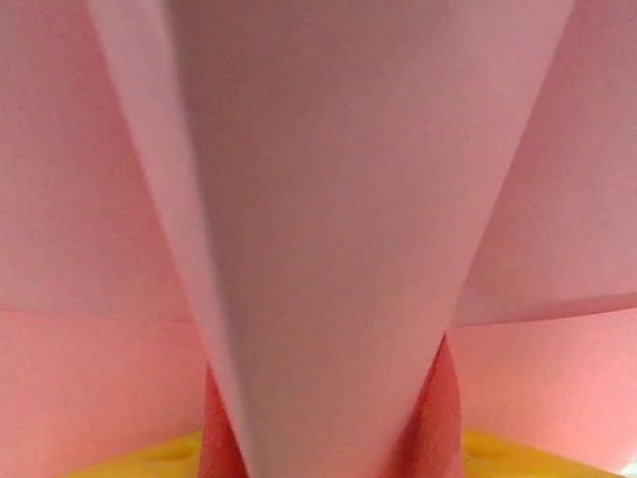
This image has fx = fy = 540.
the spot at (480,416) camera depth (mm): 88
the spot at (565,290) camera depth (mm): 81
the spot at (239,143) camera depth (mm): 68
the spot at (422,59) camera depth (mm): 67
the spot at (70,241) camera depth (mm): 81
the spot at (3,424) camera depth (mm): 88
